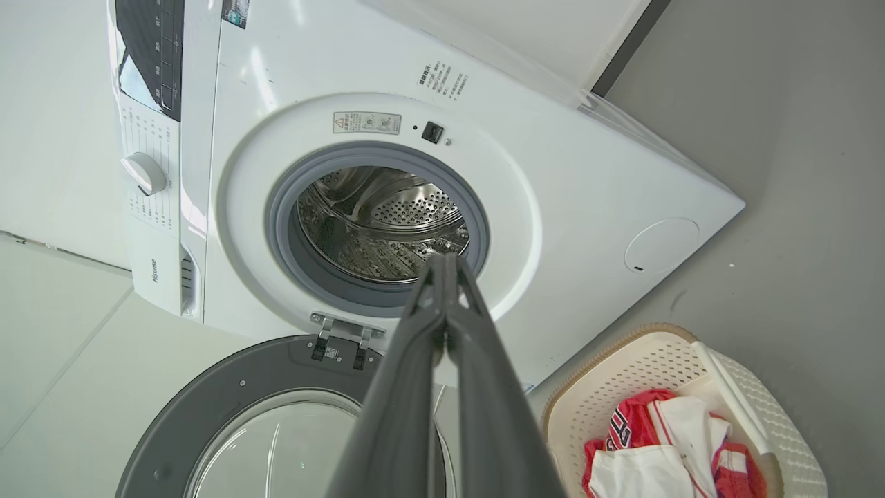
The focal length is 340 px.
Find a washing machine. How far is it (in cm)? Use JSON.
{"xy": [342, 153], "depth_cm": 44.5}
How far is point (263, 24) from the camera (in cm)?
34.1
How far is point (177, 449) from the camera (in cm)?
47.4
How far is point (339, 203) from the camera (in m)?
0.940
